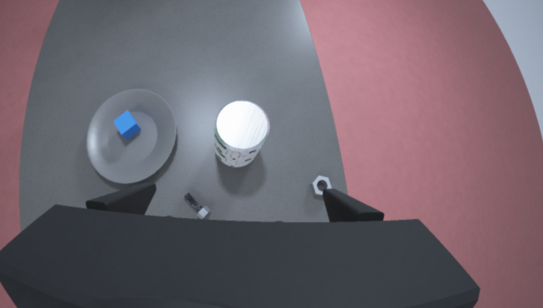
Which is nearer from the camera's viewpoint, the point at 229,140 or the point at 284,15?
the point at 229,140

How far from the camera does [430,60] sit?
1.650m

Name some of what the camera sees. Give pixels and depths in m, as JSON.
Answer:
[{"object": "can", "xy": [239, 132], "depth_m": 0.318}, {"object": "block", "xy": [126, 125], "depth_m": 0.359}, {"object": "bolt", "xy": [197, 206], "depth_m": 0.375}, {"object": "plate", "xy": [140, 146], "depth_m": 0.386}, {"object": "nut", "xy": [314, 185], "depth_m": 0.421}]

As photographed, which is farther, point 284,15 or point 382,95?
point 382,95

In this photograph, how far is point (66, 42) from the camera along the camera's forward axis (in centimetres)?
39.9

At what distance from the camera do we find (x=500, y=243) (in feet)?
4.727

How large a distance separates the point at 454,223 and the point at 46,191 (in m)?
1.999

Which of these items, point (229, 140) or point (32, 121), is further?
point (32, 121)

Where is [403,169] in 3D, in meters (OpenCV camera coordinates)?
(0.778, 0.080, 1.323)

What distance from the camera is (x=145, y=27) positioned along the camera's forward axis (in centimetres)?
44.6

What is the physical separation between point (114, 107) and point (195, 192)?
0.217 m

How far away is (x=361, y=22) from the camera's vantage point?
155.3 cm

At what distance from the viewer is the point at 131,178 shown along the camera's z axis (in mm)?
356

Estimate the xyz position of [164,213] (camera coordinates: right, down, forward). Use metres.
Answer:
(-0.175, 0.096, 0.373)

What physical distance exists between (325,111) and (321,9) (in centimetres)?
138.3

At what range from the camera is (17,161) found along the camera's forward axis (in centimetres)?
85.8

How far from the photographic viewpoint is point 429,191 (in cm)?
133.8

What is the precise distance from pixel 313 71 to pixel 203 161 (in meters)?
0.288
